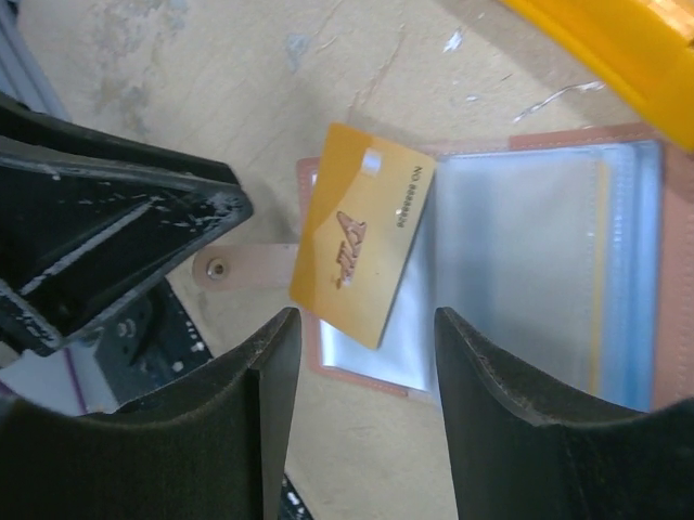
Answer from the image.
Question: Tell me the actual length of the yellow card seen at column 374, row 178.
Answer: 8.6 cm

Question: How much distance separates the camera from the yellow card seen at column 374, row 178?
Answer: 19.5 cm

